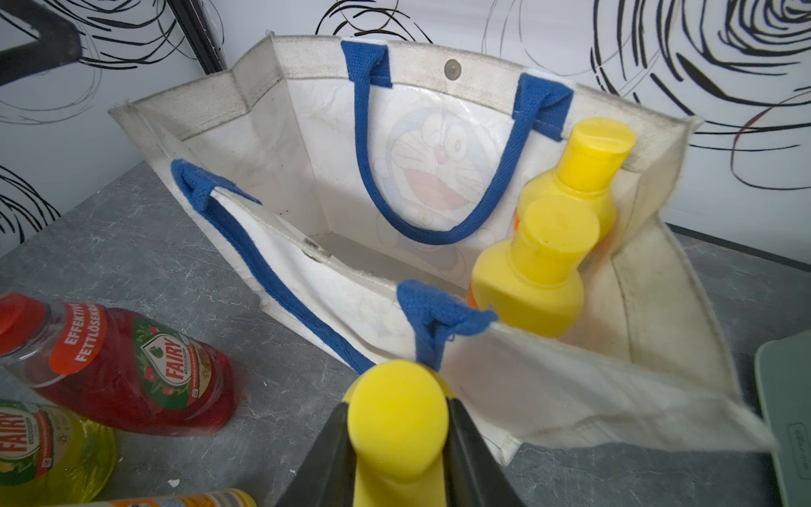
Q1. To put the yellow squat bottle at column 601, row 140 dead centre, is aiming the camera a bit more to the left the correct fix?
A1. No

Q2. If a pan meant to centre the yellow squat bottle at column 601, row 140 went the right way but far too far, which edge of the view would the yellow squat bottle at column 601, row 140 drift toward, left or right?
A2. Left

